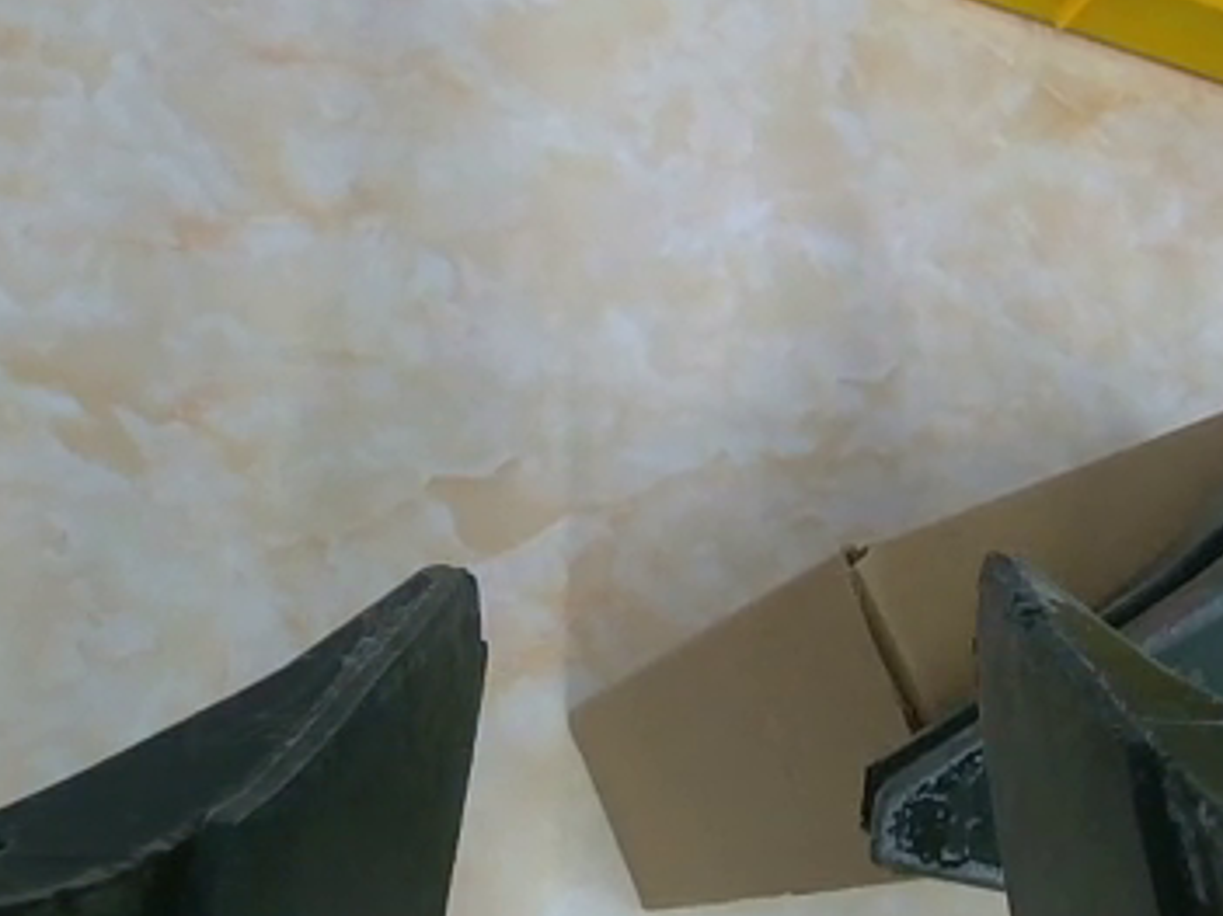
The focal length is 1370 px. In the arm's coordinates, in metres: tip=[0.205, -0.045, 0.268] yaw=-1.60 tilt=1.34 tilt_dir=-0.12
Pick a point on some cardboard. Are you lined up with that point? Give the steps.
Cardboard: at (733, 750)
Where the gripper would land if lowered straight down: (383, 876)
Gap right in the picture ≈ 0.062 m
Gap up in the picture ≈ 0.020 m
Picture right, in the arm's axes = (cos(yaw), sin(yaw)) = (cos(-1.60), sin(-1.60)) = (-0.029, -1.000)
Picture up, in the arm's axes = (-sin(yaw), cos(yaw)) = (1.000, -0.029)
Move = gap right * picture right + gap up * picture up = 0.062 * (-0.029, -1.000) + 0.020 * (1.000, -0.029) = (0.018, -0.063) m
New position = tip + move = (0.205, -0.045) + (0.018, -0.063) = (0.223, -0.108) m
Length of the move = sqrt(0.018^2 + (-0.063)^2) = 0.066 m
Lined up (within 0.02 m)? 0.066 >= 0.02, so no
